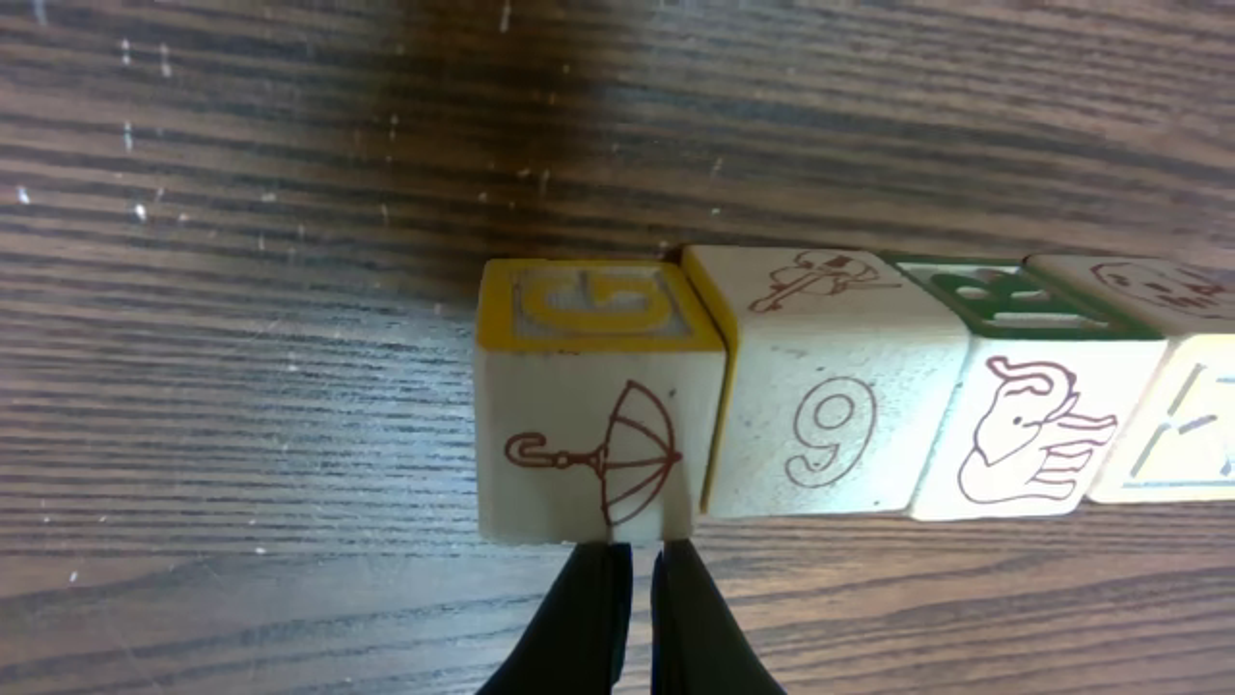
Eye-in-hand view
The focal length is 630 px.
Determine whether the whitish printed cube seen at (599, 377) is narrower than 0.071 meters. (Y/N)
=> Y.
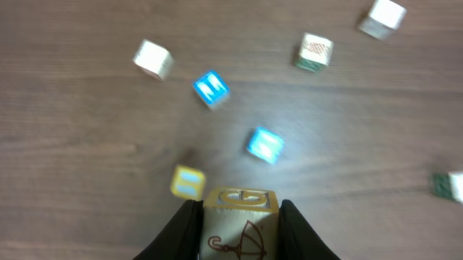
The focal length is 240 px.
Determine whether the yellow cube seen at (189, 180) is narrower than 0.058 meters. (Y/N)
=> Y.
